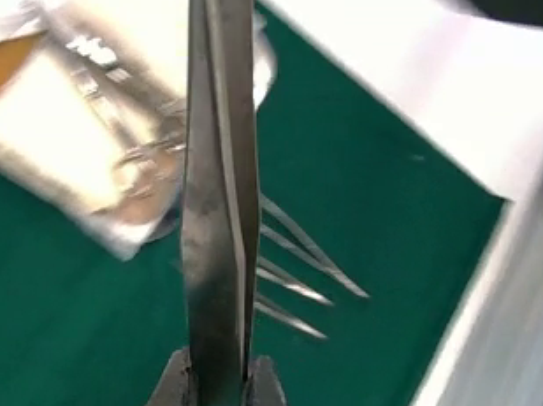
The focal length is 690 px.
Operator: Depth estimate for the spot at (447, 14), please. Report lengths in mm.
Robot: 594 millimetres
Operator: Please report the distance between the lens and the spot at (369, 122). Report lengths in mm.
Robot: 536 millimetres
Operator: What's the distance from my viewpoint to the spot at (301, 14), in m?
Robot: 0.539 metres
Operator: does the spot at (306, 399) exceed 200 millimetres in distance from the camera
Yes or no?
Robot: yes
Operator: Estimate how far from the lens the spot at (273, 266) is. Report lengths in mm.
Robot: 474 millimetres
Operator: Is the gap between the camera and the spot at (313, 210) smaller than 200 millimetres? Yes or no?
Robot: no
